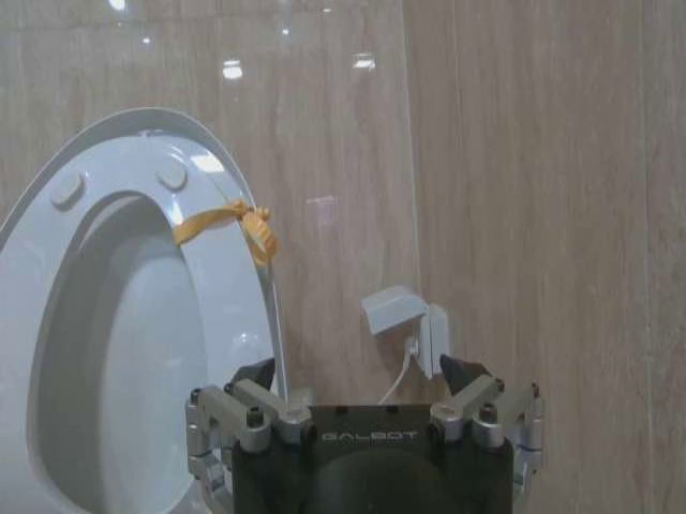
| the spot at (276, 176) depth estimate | 29 in |
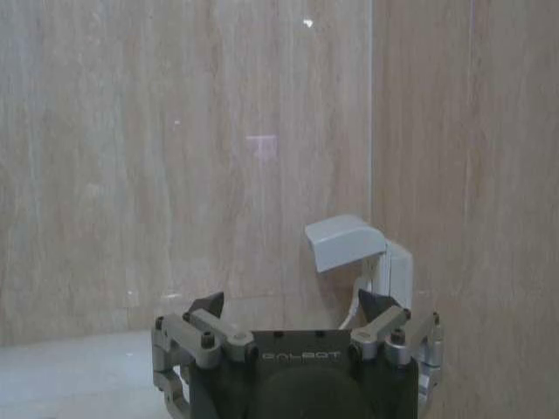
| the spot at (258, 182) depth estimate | 19 in |
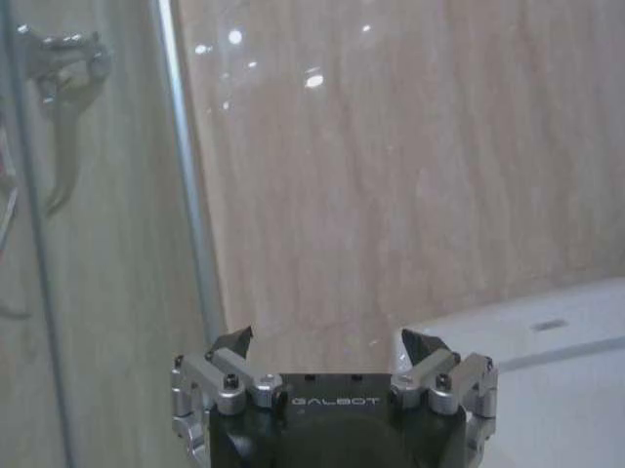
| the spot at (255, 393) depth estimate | 5 in |
